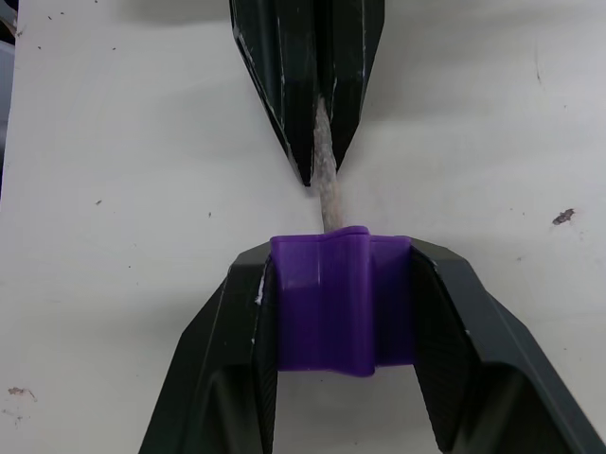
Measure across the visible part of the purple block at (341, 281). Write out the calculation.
Physical span ≈ 2.9 cm
Edge pixels: (340, 230), (343, 372)
Span in pixels = sqrt((343 - 340)^2 + (372 - 230)^2) = 142 px
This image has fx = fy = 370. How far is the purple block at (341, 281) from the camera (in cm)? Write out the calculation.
Distance from the camera = focal length * physical span / span in pixels = 370 * 2.9 / 142 = 7.6 cm
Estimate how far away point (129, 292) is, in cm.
10.1
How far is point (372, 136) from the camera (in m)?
0.11
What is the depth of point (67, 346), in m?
0.10
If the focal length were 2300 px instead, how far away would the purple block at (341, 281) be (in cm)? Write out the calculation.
Distance from the camera = focal length * physical span / span in pixels = 2300 * 2.9 / 142 = 47.0 cm
